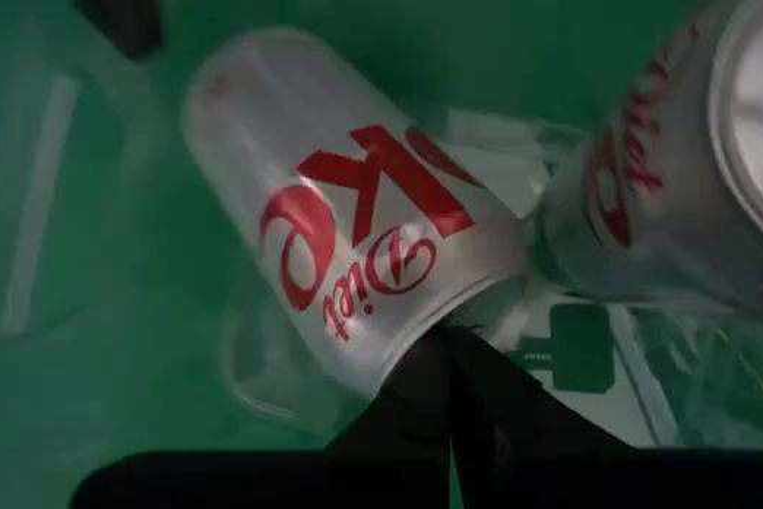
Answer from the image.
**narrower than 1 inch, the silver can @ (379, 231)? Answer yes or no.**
No.

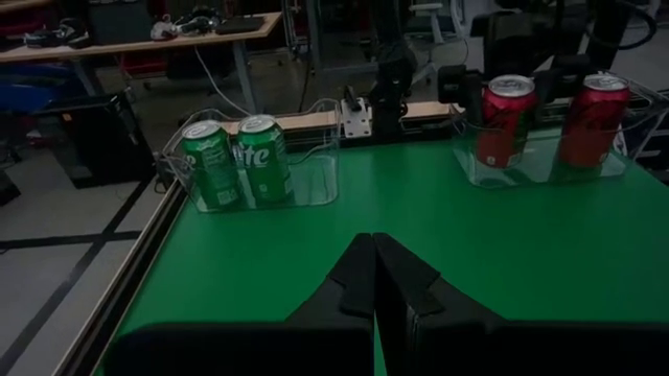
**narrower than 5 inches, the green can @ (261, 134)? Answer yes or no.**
Yes.

